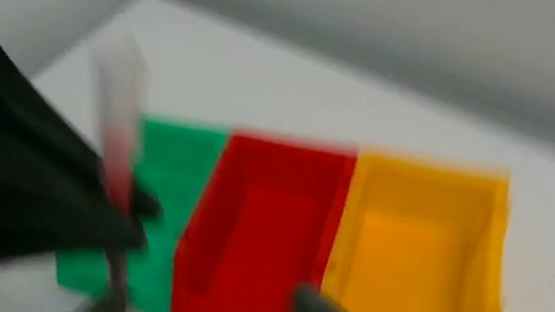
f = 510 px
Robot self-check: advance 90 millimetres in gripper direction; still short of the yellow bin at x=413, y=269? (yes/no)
yes
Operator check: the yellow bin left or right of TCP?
right
